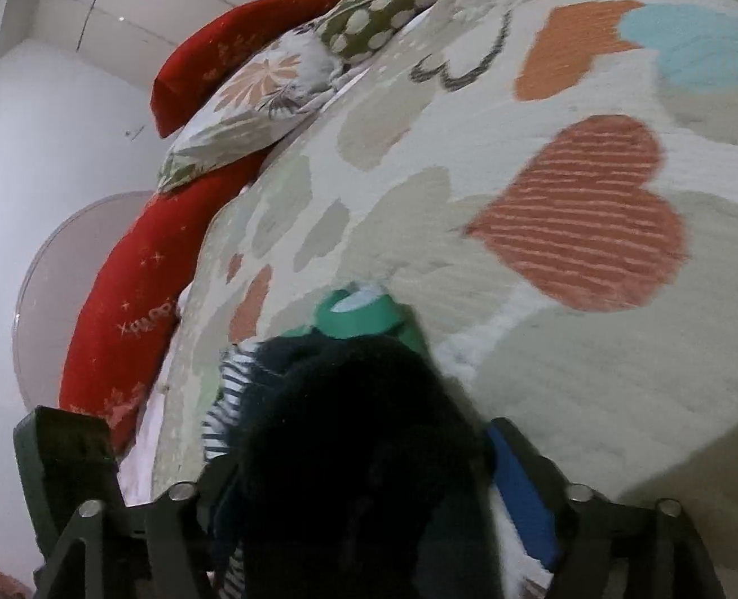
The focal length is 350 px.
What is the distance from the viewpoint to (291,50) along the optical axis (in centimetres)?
55.0

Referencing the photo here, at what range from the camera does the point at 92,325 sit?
61.4cm

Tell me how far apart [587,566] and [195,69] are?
824 mm

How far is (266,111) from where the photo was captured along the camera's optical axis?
0.505 meters

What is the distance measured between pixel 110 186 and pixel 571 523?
2.081 metres

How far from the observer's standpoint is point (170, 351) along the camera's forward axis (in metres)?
0.660

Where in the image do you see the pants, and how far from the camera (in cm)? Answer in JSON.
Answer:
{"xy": [359, 475], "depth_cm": 9.7}

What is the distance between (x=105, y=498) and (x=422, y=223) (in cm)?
25.2

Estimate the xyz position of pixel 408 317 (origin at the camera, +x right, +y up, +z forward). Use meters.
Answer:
(0.018, -0.008, 0.158)

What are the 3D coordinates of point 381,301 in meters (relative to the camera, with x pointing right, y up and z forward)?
(0.005, -0.001, 0.140)

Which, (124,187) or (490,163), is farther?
(124,187)

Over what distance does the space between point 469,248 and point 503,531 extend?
0.113 m

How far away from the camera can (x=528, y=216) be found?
0.423 feet

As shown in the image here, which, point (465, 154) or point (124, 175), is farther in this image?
point (124, 175)

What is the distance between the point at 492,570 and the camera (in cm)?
7.8

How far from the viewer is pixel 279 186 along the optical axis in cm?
39.8

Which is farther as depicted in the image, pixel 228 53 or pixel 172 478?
pixel 228 53

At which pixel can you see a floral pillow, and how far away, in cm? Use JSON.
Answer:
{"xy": [252, 92], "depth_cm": 52.0}

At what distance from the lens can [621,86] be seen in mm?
104
